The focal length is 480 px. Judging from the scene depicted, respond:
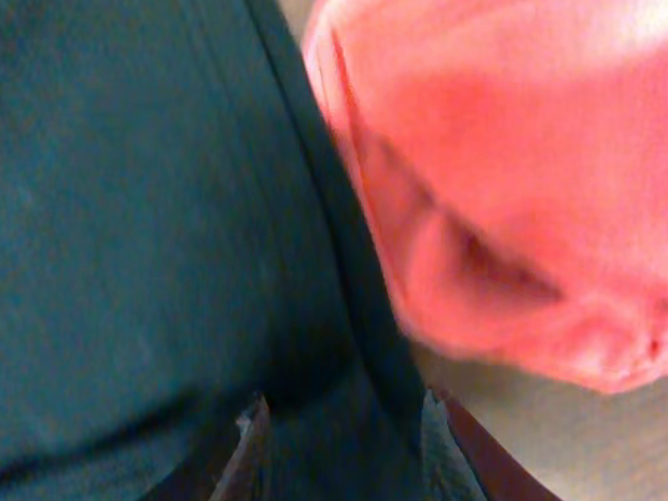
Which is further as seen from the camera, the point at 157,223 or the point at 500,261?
the point at 157,223

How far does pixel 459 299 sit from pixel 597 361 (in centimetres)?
3.3

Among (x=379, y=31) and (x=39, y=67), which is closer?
(x=379, y=31)

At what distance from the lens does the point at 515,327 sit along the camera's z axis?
0.346 feet

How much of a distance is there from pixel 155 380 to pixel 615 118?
13.2 centimetres

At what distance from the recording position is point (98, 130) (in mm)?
147

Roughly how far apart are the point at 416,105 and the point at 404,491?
3.87 inches

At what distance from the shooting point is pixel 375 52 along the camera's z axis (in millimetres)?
127

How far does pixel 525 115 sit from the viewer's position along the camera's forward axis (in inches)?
4.34

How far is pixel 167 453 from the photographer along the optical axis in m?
0.13

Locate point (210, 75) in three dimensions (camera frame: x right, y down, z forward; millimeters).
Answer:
(-37, -52, 144)

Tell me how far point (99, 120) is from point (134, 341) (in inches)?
2.71

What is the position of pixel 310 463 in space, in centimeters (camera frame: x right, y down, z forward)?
(-0.6, 5.6, 12.5)

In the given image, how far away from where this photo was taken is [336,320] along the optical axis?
0.416 ft

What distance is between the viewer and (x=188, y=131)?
143 millimetres

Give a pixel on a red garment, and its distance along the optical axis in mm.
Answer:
(568, 180), 104 mm

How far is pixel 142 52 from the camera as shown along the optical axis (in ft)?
0.48
